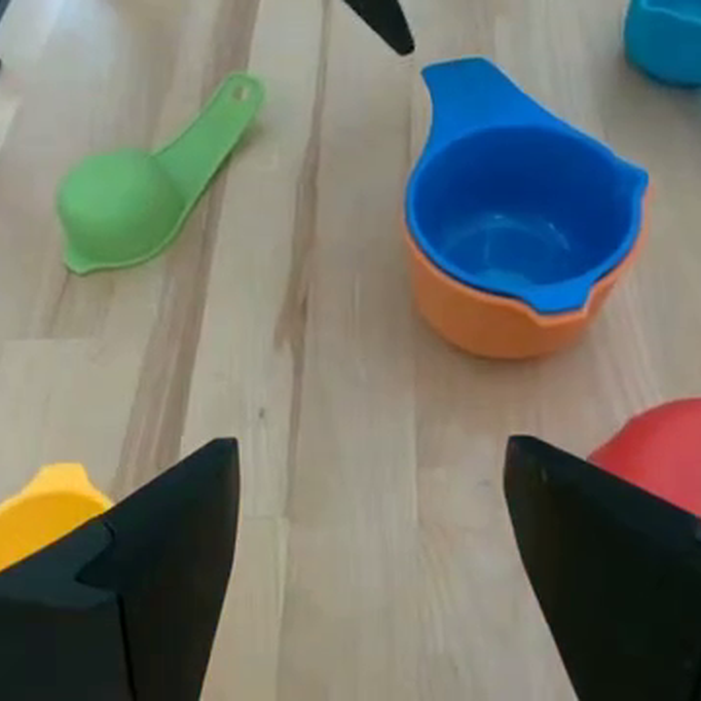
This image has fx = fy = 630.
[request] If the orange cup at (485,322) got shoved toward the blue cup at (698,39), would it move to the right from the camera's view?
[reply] yes
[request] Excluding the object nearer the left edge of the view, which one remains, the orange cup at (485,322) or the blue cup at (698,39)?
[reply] the blue cup
